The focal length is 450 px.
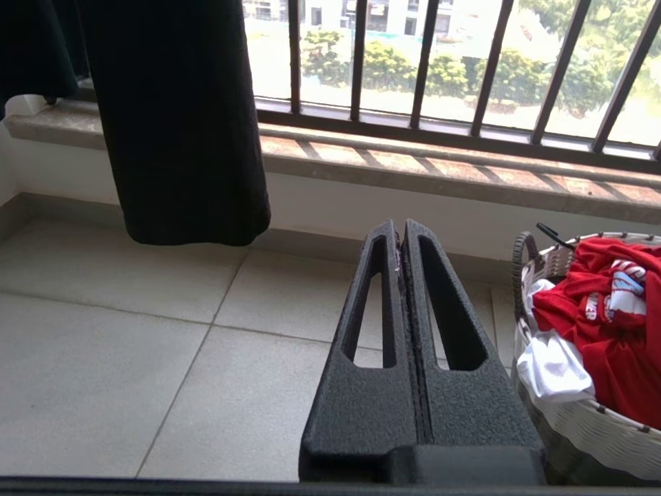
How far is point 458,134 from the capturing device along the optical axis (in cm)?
91.8

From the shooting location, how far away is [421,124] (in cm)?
94.1

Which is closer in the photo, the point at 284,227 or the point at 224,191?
the point at 224,191

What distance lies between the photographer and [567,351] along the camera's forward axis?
0.497m

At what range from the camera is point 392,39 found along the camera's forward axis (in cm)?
87.1

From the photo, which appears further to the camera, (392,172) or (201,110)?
(392,172)

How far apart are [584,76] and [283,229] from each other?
703 millimetres

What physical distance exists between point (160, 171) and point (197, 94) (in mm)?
74

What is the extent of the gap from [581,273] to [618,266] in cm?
4.6

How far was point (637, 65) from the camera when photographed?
0.792 meters

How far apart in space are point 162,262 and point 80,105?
1.332 feet

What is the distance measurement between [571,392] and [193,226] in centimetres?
41.3

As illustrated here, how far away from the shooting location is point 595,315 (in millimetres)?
496

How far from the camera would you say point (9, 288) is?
1.020 metres

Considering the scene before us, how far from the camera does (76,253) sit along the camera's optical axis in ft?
3.600

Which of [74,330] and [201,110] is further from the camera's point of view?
[74,330]

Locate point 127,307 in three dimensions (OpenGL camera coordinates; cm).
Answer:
(-43.4, -12.8, -98.7)

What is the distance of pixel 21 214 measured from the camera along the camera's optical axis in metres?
1.160

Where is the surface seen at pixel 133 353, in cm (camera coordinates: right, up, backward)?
(-38.8, -20.8, -91.1)

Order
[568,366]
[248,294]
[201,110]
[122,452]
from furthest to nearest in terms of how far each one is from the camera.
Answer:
[248,294], [122,452], [568,366], [201,110]

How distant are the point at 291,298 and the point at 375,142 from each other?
0.390 m

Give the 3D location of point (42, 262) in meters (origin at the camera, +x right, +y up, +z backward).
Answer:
(-0.664, -0.034, -1.075)

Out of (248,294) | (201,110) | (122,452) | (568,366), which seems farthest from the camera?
(248,294)
